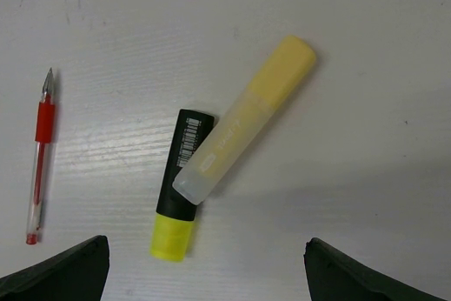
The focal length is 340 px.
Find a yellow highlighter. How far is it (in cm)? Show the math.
Pixel: (291, 62)
Edges: (184, 196), (305, 43)
Apparent size = √((305 − 184)² + (196 − 43)²) = 195 px
Real size ≈ 11.6 cm
Distance from the camera = focal length × real size ÷ apparent size = 340 × 11.6 ÷ 195 = 20.2 cm
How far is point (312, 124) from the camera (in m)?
0.220
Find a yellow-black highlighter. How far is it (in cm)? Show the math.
Pixel: (175, 217)
Edges: (165, 259), (197, 112)
Apparent size = √((197 − 165)² + (259 − 112)²) = 150 px
Real size ≈ 10.4 cm
Distance from the camera = focal length × real size ÷ apparent size = 340 × 10.4 ÷ 150 = 23.6 cm
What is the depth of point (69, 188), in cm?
26.3
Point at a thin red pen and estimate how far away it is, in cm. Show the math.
Pixel: (46, 111)
Edges: (31, 244), (51, 68)
Apparent size = √((51 − 31)² + (244 − 68)²) = 177 px
Real size ≈ 13.7 cm
Distance from the camera = focal length × real size ÷ apparent size = 340 × 13.7 ÷ 177 = 26.3 cm
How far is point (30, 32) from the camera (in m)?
0.246
